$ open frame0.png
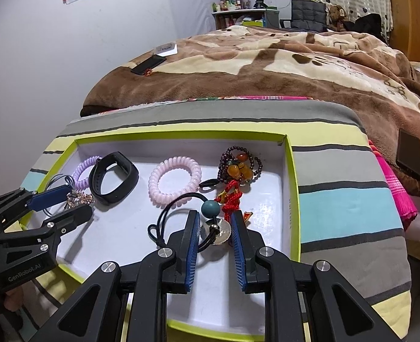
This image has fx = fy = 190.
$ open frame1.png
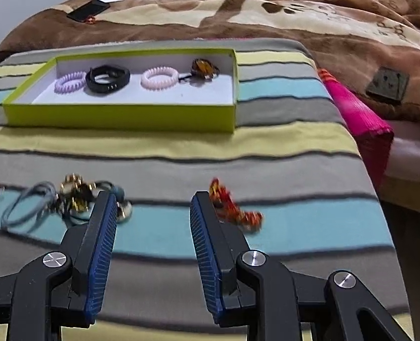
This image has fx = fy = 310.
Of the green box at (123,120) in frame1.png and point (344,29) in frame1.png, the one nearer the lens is the green box at (123,120) in frame1.png.
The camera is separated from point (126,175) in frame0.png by 0.191 meters.
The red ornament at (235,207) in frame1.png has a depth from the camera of 0.226 meters.
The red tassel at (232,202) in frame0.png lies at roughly 0.132 meters from the camera.
